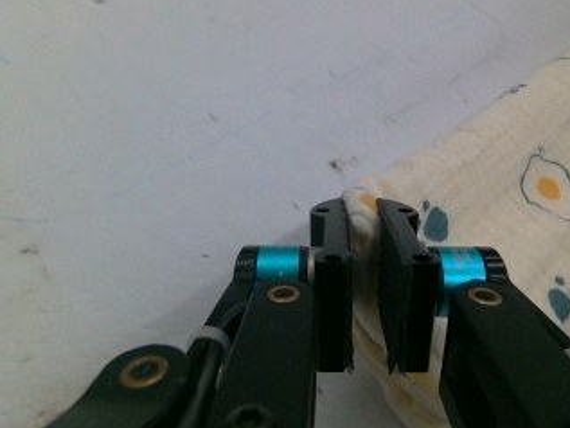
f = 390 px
Prompt: Distance of the point at (x=529, y=157) from camera < 20 centimeters? Answer yes or no.
Response: Yes.

Prompt: What's the length of the vector from the point at (x=108, y=18) to the point at (x=529, y=157)? Tell me briefly.
Response: Just about 20.9 centimeters.

Prompt: Which one is more distant from the lens: the point at (x=488, y=58) or the point at (x=11, y=202)? Answer in a sentence.
Response: The point at (x=488, y=58) is deeper.

Prompt: The point at (x=108, y=18) is how far from the camera? Tell me briefly.
Response: Somewhere near 20.5 centimeters.

